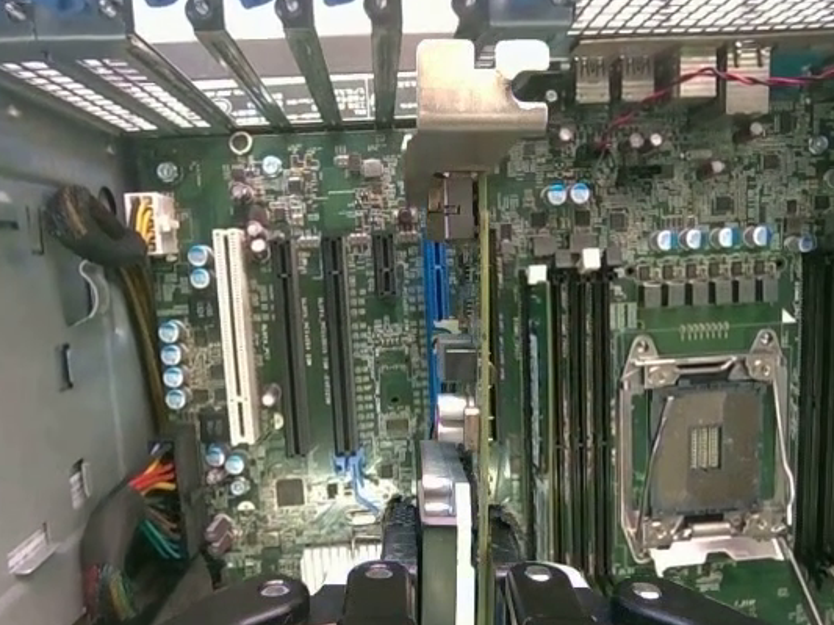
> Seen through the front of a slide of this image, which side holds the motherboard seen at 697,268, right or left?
Right.
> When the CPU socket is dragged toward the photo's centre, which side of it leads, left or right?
Left.
